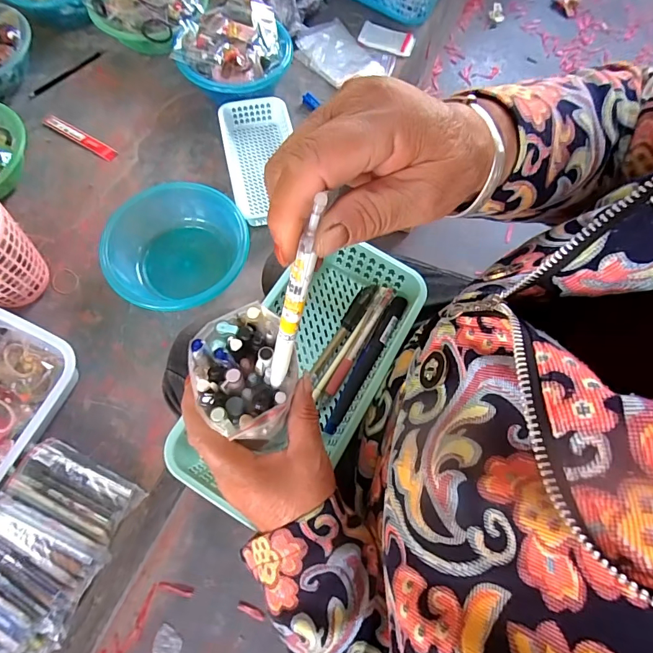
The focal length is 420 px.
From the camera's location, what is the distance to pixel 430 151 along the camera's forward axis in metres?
0.17

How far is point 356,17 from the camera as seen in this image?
0.99 metres

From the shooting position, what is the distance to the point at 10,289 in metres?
0.63

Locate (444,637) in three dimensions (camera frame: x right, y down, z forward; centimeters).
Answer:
(4.8, 12.6, 17.1)

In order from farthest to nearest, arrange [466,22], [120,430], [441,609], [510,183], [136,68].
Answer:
[466,22]
[136,68]
[120,430]
[510,183]
[441,609]

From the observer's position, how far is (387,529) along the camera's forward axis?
0.731 feet

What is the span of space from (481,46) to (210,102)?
0.90m

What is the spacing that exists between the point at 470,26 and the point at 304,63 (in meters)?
0.71

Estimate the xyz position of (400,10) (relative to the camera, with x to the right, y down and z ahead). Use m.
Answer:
(0.173, -0.736, 0.945)

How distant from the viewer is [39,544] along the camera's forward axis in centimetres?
51.6

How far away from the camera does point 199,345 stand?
0.859ft

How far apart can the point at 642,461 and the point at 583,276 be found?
0.07m

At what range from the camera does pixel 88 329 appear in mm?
684

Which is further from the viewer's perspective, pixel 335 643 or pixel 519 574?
pixel 335 643

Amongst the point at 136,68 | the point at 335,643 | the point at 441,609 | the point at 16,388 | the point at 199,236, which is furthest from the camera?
the point at 136,68

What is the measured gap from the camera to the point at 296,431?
0.28m

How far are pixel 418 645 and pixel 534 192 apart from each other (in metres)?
0.24

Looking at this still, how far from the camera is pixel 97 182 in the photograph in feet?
2.59

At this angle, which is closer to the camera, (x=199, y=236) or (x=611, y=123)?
(x=611, y=123)

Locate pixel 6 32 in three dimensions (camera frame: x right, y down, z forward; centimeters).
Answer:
(-63.5, -58.3, 81.4)

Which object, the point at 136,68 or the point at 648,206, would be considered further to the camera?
the point at 136,68

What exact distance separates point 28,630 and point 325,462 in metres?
0.47

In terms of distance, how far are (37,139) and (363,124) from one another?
3.117 ft
